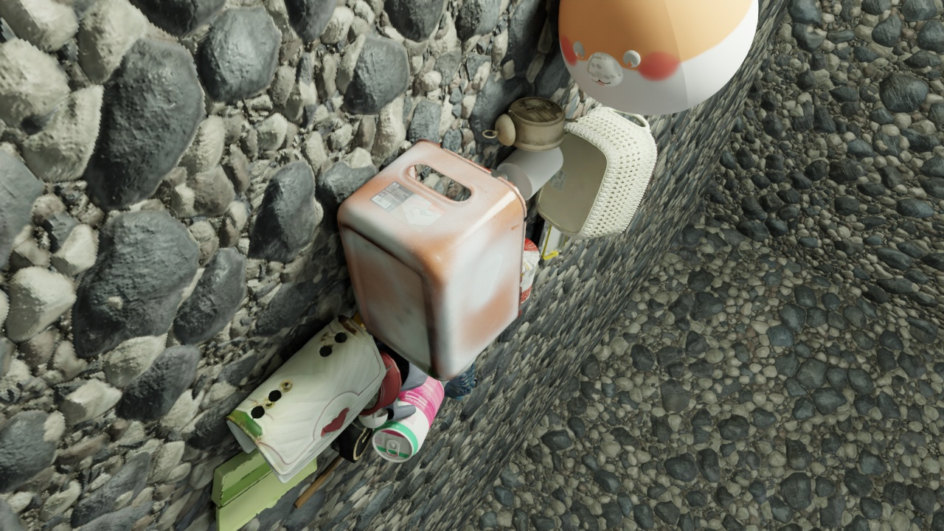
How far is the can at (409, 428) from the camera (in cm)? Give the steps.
Endpoints: (437, 380), (384, 459)
True span ≈ 16.8 cm
Span in pixels = √((437 − 384)² + (459 − 380)²) = 95 px
Focal length ≈ 680 px
Depth = focal length × true span ÷ span in pixels = 680 × 16.8 ÷ 95 = 120.3 cm
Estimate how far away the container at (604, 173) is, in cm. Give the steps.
Endpoints: (623, 112), (573, 238)
True span ≈ 25.7 cm
Span in pixels = √((623 − 573)² + (238 − 112)²) = 136 px
Depth = focal length × true span ÷ span in pixels = 680 × 25.7 ÷ 136 = 128.5 cm
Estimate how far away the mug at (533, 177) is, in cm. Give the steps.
Endpoints: (516, 188), (558, 146)
True span ≈ 9.9 cm
Span in pixels = √((558 − 516)² + (188 − 146)²) = 59 px
Depth = focal length × true span ÷ span in pixels = 680 × 9.9 ÷ 59 = 114.1 cm
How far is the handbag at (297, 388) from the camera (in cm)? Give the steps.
Endpoints: (244, 452), (372, 336)
True span ≈ 22.5 cm
Span in pixels = √((372 − 244)² + (452 − 336)²) = 173 px
Depth = focal length × true span ÷ span in pixels = 680 × 22.5 ÷ 173 = 88.4 cm
